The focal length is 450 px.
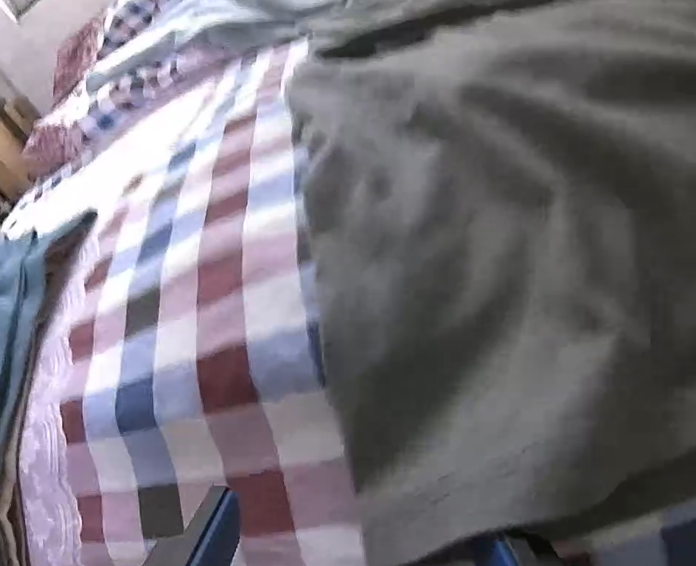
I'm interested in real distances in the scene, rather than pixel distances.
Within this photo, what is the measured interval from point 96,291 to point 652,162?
274mm

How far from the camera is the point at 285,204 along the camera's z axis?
0.207 metres

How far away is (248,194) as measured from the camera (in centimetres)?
22.5

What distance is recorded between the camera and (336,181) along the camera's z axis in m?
0.182

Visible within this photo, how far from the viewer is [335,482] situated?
0.147 m

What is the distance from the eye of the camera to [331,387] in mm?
142

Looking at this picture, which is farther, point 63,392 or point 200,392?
point 63,392

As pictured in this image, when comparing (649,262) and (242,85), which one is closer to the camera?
(649,262)

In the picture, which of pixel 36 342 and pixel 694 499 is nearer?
pixel 694 499

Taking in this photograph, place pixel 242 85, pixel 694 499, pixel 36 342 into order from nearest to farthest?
pixel 694 499 < pixel 36 342 < pixel 242 85

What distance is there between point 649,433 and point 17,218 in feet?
3.009

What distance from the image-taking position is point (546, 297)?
12.1cm

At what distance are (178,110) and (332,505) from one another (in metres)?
0.555

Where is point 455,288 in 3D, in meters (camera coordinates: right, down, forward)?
(0.032, 0.001, 0.135)

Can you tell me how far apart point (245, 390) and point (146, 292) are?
0.090 m

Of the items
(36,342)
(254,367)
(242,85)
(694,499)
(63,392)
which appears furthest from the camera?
(242,85)

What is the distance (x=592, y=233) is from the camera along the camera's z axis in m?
0.121

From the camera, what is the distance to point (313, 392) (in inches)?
6.14

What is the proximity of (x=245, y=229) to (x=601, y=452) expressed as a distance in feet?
0.560

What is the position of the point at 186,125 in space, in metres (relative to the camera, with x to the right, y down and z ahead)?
(-0.173, -0.180, 0.456)

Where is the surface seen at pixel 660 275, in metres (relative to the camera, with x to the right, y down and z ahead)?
(0.091, -0.007, 0.111)

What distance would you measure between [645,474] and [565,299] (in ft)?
0.203

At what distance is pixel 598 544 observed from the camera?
0.359 feet
